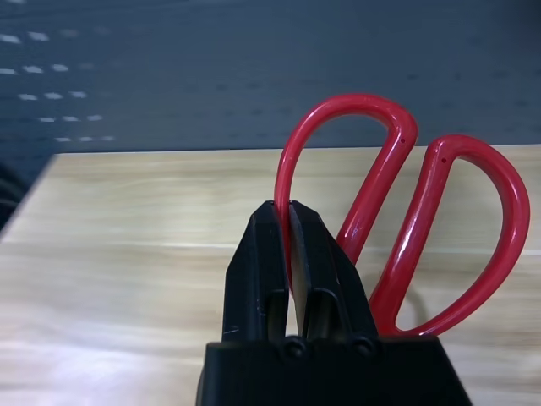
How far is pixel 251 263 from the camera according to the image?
0.313 ft

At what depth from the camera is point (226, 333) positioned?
2.97 inches

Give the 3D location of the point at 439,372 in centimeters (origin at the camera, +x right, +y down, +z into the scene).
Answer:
(3.1, 3.1, 6.1)

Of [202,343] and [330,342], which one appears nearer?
[330,342]

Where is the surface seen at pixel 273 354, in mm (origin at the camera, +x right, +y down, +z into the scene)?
(1, 28, 62)

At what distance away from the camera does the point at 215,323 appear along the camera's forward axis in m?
0.207

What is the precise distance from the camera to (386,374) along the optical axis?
6.0cm

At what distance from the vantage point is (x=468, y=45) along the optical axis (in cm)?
19.6

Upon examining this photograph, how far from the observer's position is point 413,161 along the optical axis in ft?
0.849

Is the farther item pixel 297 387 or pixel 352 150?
pixel 352 150

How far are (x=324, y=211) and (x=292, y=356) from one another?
0.604 ft

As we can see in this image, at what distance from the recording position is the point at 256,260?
0.094 metres

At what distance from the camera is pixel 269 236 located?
0.105 meters

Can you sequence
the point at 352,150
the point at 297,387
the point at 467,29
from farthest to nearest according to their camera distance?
the point at 352,150, the point at 467,29, the point at 297,387

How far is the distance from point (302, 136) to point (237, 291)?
2.66 inches

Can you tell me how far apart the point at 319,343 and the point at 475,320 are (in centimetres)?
15.8

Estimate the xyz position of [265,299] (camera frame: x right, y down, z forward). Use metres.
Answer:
(-0.001, 0.023, 0.082)

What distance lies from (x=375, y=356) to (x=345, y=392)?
10 mm

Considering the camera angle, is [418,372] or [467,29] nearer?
[418,372]

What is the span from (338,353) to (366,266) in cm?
15.8

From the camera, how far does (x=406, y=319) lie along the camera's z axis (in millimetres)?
189

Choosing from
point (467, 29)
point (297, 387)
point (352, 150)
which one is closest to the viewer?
point (297, 387)
